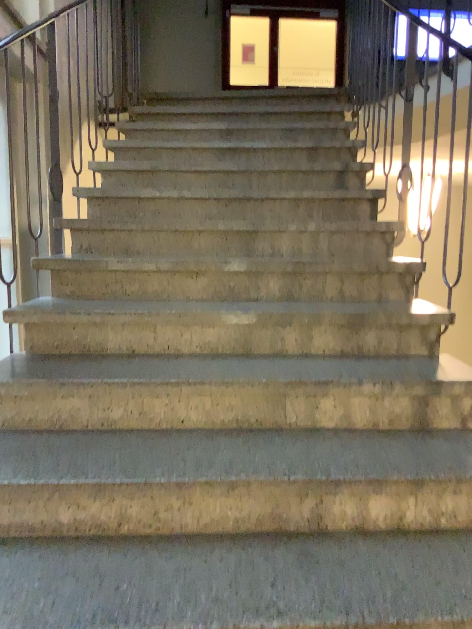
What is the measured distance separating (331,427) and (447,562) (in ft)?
1.63

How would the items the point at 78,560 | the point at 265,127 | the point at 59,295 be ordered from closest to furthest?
the point at 78,560 < the point at 59,295 < the point at 265,127

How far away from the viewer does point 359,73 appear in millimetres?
3287

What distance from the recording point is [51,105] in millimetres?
2426

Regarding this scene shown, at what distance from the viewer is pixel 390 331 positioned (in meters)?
1.89

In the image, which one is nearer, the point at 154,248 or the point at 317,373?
the point at 317,373

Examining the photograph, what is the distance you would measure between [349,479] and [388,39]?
2.40 metres

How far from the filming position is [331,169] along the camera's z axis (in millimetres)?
2971

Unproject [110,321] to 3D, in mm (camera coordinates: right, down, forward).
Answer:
(-448, 52, 1872)

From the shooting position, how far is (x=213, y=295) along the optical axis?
83.2 inches

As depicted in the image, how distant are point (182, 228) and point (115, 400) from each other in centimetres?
105

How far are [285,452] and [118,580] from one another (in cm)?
54

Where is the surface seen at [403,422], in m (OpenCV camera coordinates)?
(0.53, 0.37, 1.65)

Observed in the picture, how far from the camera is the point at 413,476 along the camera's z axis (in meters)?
1.36

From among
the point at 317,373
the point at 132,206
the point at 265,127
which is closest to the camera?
the point at 317,373

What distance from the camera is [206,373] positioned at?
172 centimetres

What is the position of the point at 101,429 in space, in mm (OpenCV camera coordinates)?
(-420, 383, 1625)

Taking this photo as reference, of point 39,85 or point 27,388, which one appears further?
point 39,85

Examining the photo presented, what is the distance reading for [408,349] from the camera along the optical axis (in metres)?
1.89

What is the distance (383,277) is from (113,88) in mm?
2348

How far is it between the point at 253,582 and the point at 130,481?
0.40m

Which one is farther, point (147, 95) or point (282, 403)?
point (147, 95)

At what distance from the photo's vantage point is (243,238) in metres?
2.41
